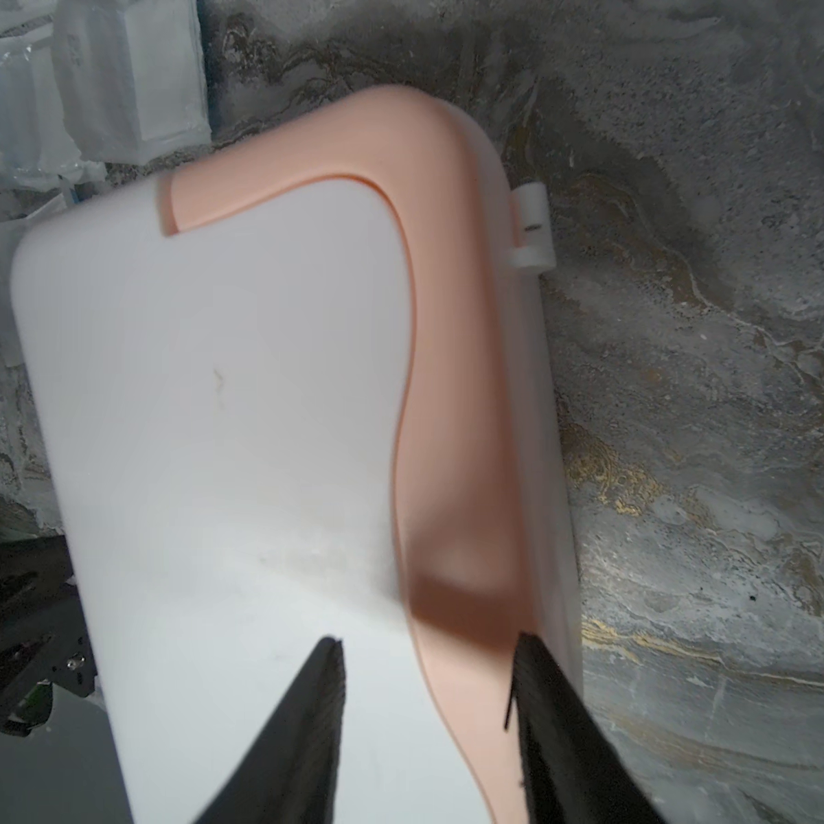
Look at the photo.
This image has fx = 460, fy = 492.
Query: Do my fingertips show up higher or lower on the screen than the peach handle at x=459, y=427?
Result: Lower.
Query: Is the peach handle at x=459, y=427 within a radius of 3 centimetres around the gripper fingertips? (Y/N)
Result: N.
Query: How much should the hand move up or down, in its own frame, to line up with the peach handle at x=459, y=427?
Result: Up 3.7 centimetres.
